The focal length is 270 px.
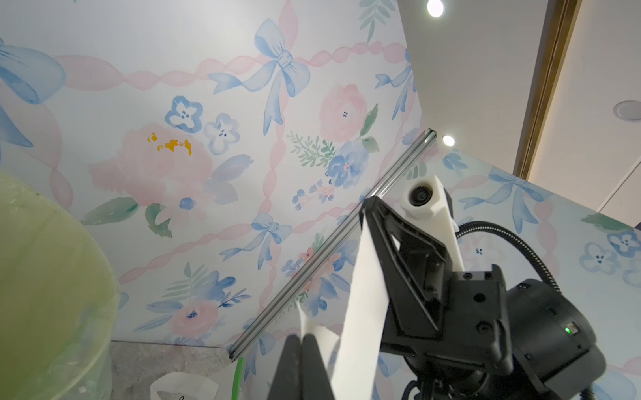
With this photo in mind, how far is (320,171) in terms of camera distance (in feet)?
2.301

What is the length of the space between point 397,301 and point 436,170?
763 mm

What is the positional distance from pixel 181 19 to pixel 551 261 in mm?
854

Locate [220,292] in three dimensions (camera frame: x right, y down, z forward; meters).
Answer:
(-0.273, 0.234, 0.702)

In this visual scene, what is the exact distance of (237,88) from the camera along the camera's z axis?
18.33 inches

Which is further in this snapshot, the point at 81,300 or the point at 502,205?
the point at 502,205

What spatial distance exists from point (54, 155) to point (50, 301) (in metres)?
0.202

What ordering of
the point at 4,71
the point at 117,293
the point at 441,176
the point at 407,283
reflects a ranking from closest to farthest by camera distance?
1. the point at 407,283
2. the point at 117,293
3. the point at 4,71
4. the point at 441,176

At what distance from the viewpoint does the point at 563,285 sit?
24.08 inches

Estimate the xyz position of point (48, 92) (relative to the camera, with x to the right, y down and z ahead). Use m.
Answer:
(-0.354, -0.132, 0.317)

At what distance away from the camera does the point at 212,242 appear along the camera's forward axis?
60.2 cm

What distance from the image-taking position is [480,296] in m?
0.178

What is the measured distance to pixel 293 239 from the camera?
77.9cm

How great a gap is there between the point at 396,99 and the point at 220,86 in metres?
0.487

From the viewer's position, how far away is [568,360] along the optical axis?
0.691 feet

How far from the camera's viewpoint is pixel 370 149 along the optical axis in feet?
2.569

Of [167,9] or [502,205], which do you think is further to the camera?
[502,205]

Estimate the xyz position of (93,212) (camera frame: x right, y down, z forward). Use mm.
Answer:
(-381, 20, 418)

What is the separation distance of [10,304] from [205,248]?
33.9cm

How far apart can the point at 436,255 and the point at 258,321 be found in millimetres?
805

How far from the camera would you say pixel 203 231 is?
0.572m

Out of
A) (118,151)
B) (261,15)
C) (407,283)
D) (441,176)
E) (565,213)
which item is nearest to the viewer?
(407,283)
